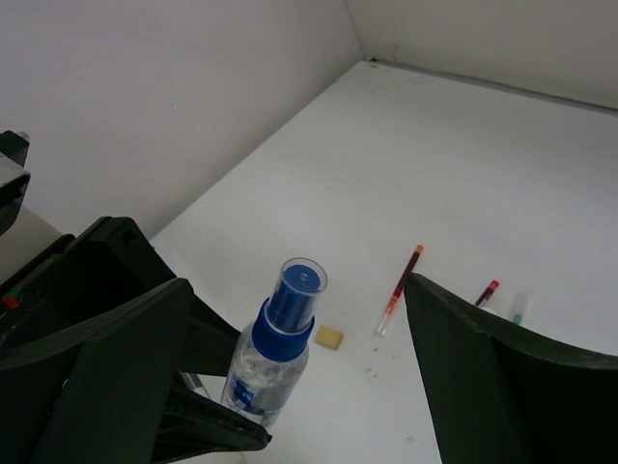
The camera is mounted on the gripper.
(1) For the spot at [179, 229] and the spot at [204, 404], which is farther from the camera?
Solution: the spot at [179, 229]
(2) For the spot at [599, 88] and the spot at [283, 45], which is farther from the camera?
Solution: the spot at [283, 45]
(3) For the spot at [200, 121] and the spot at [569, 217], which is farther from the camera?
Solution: the spot at [200, 121]
